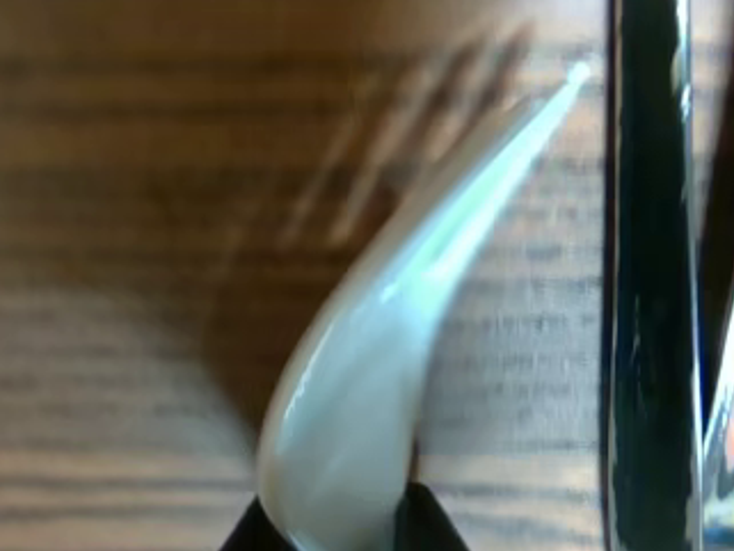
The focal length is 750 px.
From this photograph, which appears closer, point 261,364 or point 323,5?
point 323,5

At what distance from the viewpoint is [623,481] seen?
0.309ft

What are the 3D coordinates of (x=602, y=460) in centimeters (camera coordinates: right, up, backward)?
(3.0, -2.3, -9.6)

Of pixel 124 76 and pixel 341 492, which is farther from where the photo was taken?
pixel 341 492

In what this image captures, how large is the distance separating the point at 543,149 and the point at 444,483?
1.86 inches

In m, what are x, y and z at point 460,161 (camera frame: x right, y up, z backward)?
(0.009, 0.011, -0.073)

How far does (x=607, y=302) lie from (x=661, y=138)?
2.0cm

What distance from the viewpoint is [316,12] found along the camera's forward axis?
0.215ft

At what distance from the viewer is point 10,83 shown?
0.07m

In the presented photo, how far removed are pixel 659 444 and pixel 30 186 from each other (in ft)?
0.25

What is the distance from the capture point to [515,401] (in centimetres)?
9.1

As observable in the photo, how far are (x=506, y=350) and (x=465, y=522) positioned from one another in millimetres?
29

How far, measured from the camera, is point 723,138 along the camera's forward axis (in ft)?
0.24

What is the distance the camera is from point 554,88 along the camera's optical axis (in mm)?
69

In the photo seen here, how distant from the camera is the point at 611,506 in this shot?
98 millimetres

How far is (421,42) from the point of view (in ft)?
0.22

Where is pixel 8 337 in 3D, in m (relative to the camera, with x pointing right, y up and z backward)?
(-0.041, -0.007, -0.085)

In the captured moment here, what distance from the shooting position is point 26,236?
0.08 metres

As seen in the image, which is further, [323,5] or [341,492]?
[341,492]

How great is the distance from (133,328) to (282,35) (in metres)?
0.04

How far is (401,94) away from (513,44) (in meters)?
0.01
